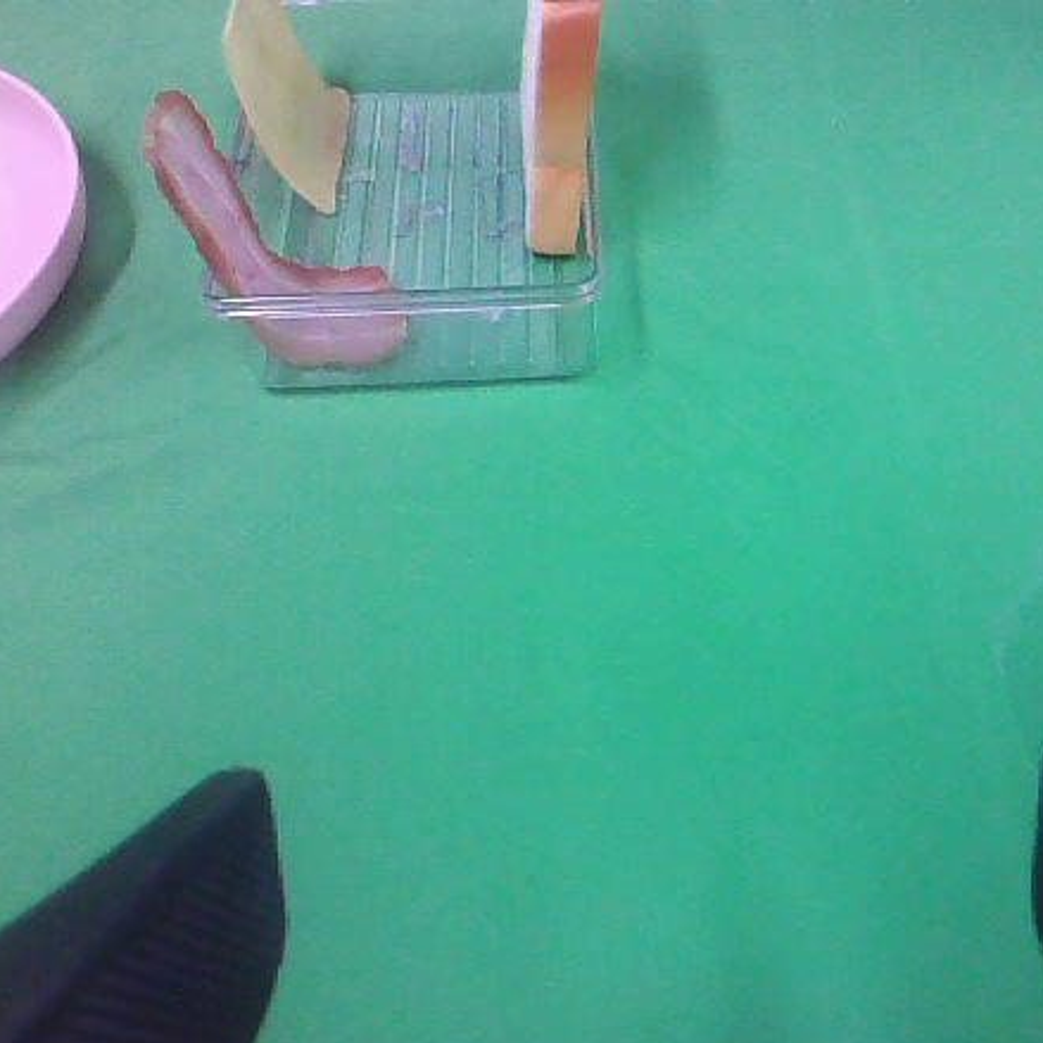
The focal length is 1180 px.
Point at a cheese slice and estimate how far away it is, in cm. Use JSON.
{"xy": [561, 34], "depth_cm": 38.6}
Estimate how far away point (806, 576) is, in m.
0.393
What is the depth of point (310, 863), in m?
0.338
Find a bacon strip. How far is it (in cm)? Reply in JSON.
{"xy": [198, 179], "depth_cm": 39.1}
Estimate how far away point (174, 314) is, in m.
0.458
